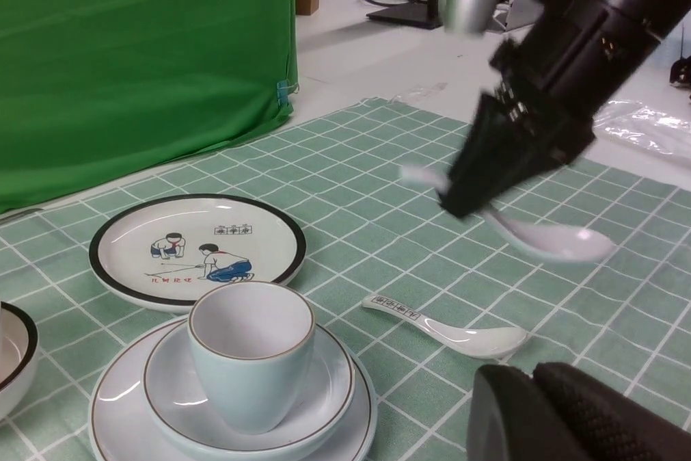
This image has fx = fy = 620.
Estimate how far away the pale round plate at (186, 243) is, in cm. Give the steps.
Real span ≈ 19.0 cm
Edge pixels: (98, 277), (292, 220)
Span in pixels = √((292 − 98)² + (277 − 220)²) = 202 px
Distance from the camera = focal length × real span / span in pixels = 620 × 19.0 / 202 = 58.3 cm
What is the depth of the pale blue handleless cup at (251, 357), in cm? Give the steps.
Real span ≈ 9.4 cm
Edge pixels: (251, 281), (251, 433)
Span in pixels = 433 − 281 = 152 px
Distance from the camera = focal length × real span / span in pixels = 620 × 9.4 / 152 = 38.3 cm
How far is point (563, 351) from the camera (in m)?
0.479
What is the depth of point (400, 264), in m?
0.579
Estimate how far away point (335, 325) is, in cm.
49.8
